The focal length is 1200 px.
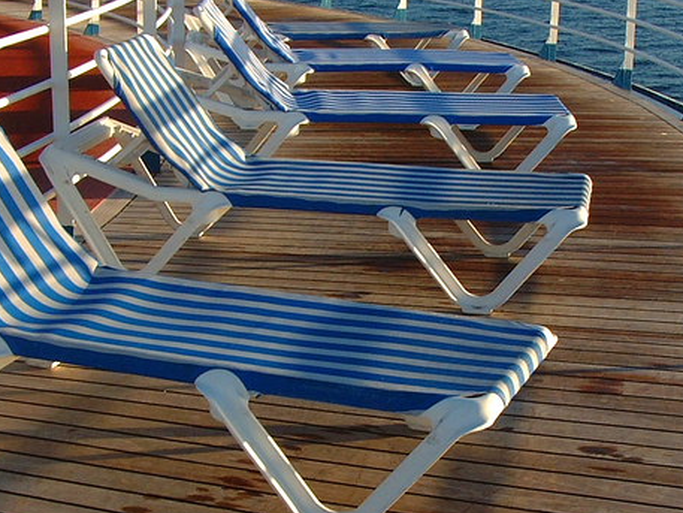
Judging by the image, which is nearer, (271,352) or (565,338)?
(271,352)

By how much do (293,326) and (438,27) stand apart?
4.60 m

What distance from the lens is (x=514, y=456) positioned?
8.31 feet

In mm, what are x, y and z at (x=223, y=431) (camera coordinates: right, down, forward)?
(-263, 391, 2697)

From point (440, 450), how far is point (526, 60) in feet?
18.7

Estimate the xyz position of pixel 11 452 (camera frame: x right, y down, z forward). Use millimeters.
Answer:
(-704, 420, 2613)

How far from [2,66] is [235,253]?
10.5 feet

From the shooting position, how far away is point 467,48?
7215mm

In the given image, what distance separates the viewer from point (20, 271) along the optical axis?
9.05 feet

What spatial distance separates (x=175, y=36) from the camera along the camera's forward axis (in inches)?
209

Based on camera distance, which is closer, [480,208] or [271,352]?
[271,352]

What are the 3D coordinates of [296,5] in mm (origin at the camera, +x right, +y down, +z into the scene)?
(-353, -2022, 9959)

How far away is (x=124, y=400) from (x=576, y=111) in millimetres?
3770

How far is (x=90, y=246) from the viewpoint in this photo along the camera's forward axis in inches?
136

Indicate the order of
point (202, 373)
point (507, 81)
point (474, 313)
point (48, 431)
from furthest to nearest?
1. point (507, 81)
2. point (474, 313)
3. point (48, 431)
4. point (202, 373)

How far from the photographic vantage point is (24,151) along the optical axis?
3.42m

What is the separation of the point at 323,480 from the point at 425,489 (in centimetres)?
21

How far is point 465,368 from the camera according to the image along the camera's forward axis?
2.29 m

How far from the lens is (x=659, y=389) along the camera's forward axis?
2823 millimetres

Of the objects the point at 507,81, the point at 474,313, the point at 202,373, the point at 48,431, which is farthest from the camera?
the point at 507,81

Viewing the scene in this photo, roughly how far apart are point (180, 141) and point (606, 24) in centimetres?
2568

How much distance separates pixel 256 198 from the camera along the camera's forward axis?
3511 mm

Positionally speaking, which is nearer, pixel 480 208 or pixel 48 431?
pixel 48 431
